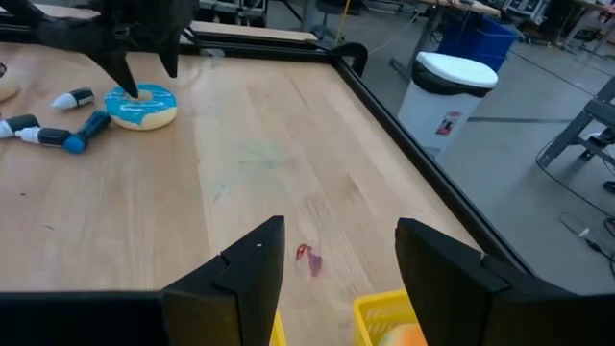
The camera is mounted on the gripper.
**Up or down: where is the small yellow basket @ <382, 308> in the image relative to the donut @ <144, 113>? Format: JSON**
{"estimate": "down"}

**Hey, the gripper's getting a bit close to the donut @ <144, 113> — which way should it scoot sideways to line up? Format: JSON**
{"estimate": "left"}

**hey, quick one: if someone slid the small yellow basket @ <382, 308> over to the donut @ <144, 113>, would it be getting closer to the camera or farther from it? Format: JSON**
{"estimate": "farther"}

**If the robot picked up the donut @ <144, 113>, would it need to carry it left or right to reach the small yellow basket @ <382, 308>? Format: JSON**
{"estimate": "right"}

